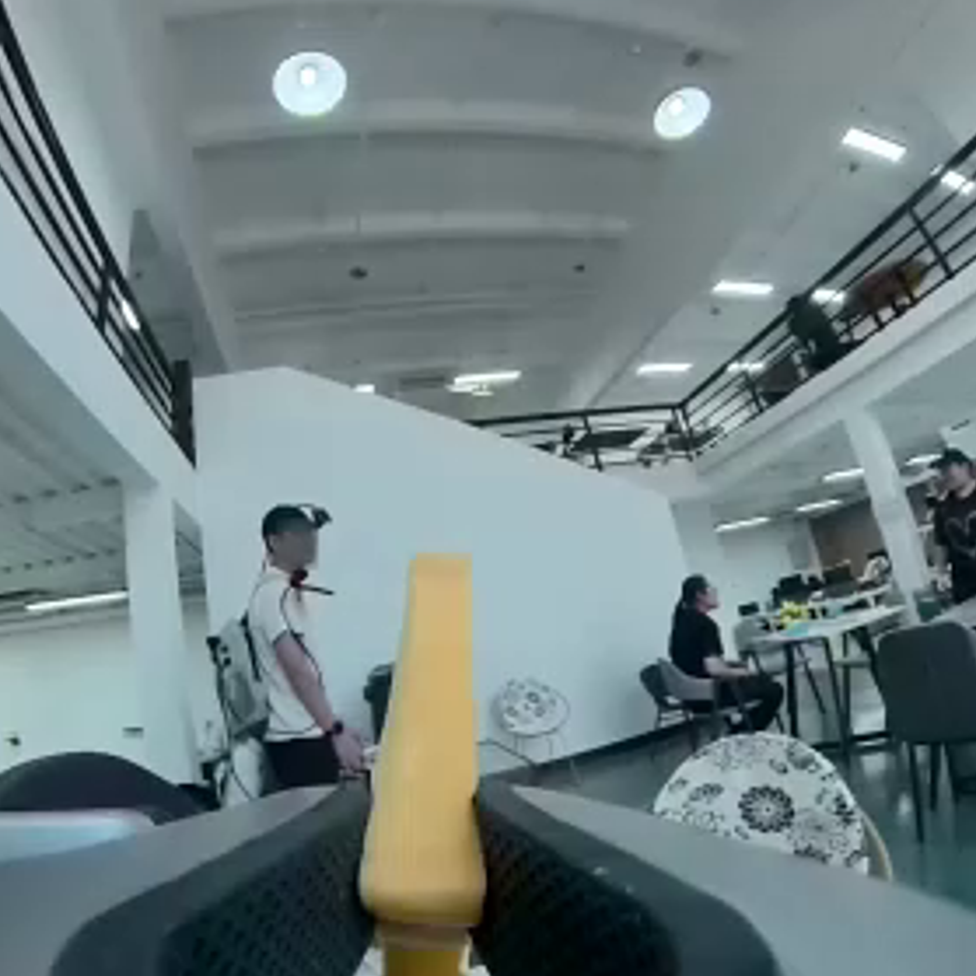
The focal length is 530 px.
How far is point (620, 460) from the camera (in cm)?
617.4
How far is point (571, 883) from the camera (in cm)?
7.1
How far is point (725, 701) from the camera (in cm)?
262.9
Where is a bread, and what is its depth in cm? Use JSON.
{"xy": [425, 739], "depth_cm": 11.5}
